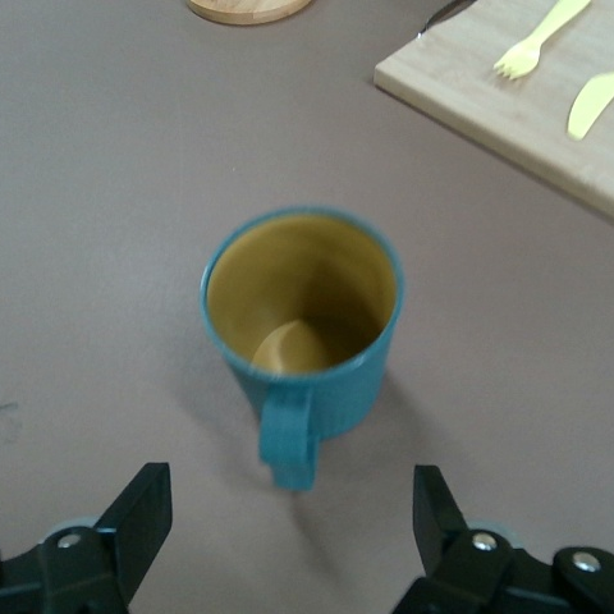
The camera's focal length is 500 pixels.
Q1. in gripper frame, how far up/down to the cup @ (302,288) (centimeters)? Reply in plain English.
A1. For the arm to point straight at the cup @ (302,288), its up/down shift in the tool frame is 6.6 centimeters up.

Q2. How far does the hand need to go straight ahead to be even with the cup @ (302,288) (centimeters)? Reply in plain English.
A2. The fingertips would draw even with the cup @ (302,288) after a forward move of 10.5 centimeters.

